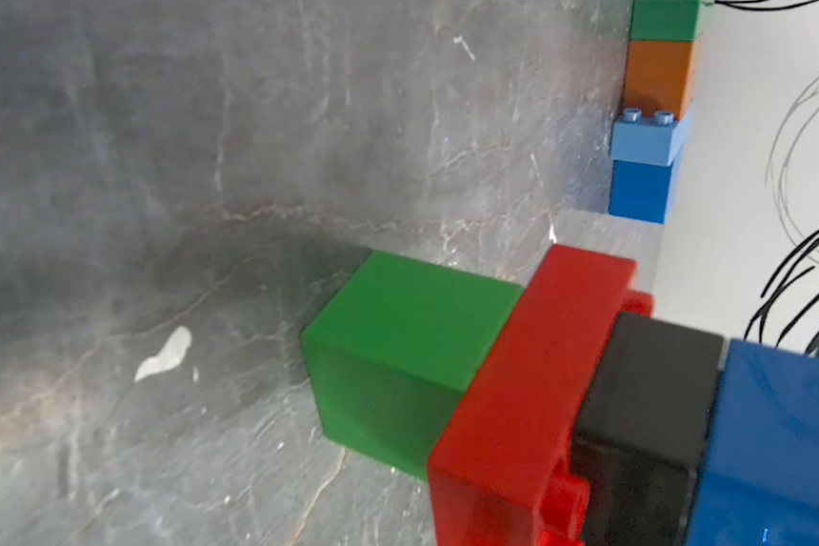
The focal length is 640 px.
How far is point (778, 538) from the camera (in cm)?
9.3
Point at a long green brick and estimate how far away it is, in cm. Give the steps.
Location: (397, 342)
Edges: (343, 444), (436, 265)
Apparent size = √((436 − 343)² + (444 − 265)²) = 202 px
Physical size ≈ 4.3 cm
Depth = focal length × physical size ÷ apparent size = 640 × 4.3 ÷ 202 = 13.6 cm
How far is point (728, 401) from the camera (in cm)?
10.4
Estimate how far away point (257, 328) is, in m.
0.123
